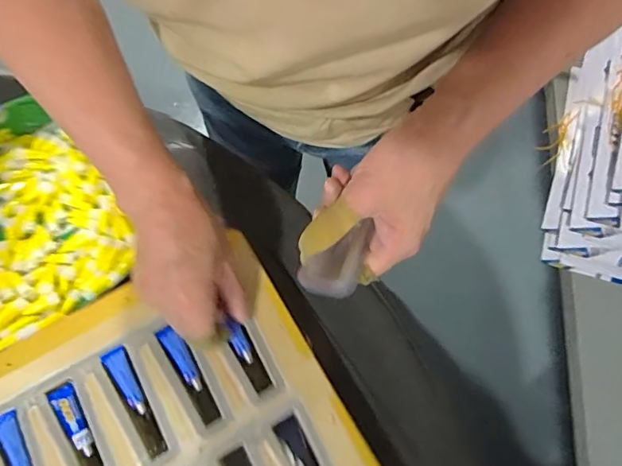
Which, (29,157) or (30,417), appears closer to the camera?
(30,417)

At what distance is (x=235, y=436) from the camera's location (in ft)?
1.36

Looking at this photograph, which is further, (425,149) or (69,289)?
(69,289)

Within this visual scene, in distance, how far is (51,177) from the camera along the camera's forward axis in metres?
0.50

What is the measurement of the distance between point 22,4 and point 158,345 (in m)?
0.27

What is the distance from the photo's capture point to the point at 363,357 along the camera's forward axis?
0.49 metres

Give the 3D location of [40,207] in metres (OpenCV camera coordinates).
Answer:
(-0.265, -0.025, 0.497)

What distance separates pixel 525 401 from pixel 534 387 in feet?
0.13

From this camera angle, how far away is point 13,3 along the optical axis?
12.65 inches

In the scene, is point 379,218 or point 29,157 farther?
point 29,157

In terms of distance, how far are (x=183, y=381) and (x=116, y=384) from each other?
2.17 inches

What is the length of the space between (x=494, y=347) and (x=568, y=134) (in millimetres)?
850

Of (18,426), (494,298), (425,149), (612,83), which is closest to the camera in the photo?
(425,149)

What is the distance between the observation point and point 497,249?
4.394ft

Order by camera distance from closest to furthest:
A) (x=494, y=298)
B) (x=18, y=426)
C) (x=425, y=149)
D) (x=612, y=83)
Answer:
(x=425, y=149), (x=18, y=426), (x=612, y=83), (x=494, y=298)

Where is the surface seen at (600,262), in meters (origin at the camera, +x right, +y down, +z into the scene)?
(0.268, 0.028, 0.470)

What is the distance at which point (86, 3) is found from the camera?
34.8cm

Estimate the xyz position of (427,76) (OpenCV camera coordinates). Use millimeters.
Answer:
(92, -123, 400)

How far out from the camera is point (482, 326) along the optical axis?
1286 millimetres

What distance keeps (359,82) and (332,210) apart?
0.348 ft

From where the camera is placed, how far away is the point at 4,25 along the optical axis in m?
0.32

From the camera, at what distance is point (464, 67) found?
0.34 meters

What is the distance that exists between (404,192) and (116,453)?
31.0 centimetres
